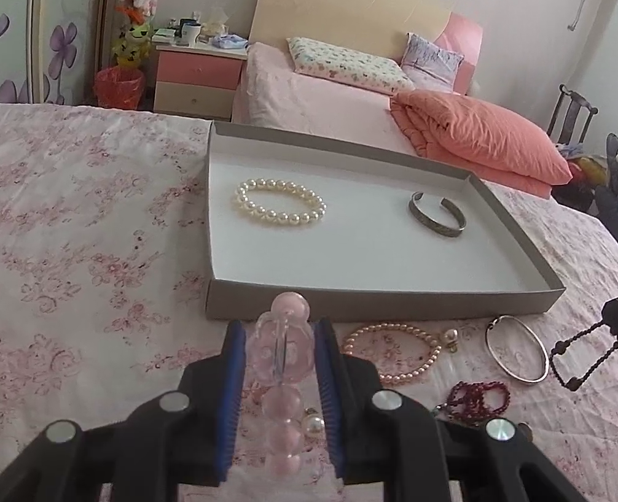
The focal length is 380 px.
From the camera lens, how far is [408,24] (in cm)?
196.1

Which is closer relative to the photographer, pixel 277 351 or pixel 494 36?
pixel 277 351

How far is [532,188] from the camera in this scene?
1.346m

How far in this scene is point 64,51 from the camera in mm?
1274

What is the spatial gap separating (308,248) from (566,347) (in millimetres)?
268

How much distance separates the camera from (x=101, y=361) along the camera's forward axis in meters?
0.176

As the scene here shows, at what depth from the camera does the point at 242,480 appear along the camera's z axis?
0.512 ft

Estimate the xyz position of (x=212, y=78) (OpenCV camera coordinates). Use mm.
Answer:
(-485, -883, 1747)

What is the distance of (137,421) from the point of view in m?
0.065

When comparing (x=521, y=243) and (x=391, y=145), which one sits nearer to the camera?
(x=521, y=243)

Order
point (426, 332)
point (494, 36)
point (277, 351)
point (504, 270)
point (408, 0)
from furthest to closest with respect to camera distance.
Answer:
1. point (494, 36)
2. point (408, 0)
3. point (504, 270)
4. point (426, 332)
5. point (277, 351)

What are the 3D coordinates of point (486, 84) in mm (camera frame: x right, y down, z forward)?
(1345, -1216, 2401)

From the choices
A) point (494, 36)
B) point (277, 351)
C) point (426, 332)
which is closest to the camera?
point (277, 351)

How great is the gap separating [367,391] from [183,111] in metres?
2.040

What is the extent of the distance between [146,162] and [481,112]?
133.9 cm

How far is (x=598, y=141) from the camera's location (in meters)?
2.173

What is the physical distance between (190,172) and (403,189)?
0.232 metres

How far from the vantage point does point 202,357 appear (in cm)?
20.0

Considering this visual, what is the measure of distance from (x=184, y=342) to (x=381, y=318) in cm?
13.0

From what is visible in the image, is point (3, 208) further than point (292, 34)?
No

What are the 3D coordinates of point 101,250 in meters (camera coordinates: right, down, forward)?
(-0.141, 0.001, 0.230)

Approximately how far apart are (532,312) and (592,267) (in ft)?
0.848

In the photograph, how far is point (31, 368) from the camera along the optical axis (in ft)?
0.507
